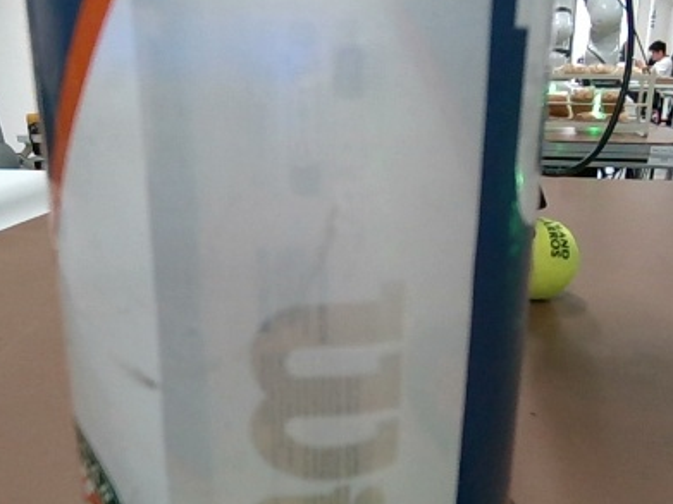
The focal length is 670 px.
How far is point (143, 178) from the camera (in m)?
0.074
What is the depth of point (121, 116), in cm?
7.3
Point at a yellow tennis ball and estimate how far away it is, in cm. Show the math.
Location: (553, 270)
Opposite edges: (551, 297), (559, 223)
Size in the image = sqrt((559 - 551)^2 + (297 - 223)^2) = 74 px
Actual size ≈ 5.7 cm
Depth = focal length * actual size / size in the image = 670 * 5.7 / 74 = 51.6 cm
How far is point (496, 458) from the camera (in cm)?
9.4
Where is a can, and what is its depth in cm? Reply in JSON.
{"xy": [293, 61], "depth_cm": 7.0}
